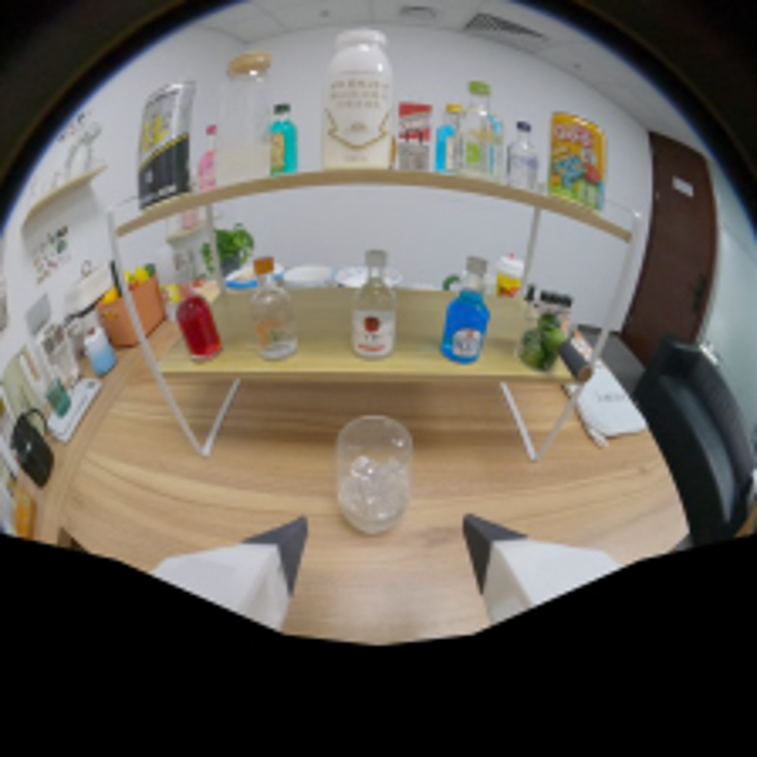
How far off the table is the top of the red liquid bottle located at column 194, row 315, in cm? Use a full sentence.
The top of the red liquid bottle located at column 194, row 315 is 22.5 centimeters above the table.
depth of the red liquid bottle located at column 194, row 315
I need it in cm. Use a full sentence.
The z-distance from the camera to the red liquid bottle located at column 194, row 315 is 23.9 centimeters.
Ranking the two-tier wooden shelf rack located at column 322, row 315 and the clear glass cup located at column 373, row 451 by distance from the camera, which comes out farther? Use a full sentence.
Depth comparison of the two-tier wooden shelf rack located at column 322, row 315 and the clear glass cup located at column 373, row 451: the farther is the two-tier wooden shelf rack.
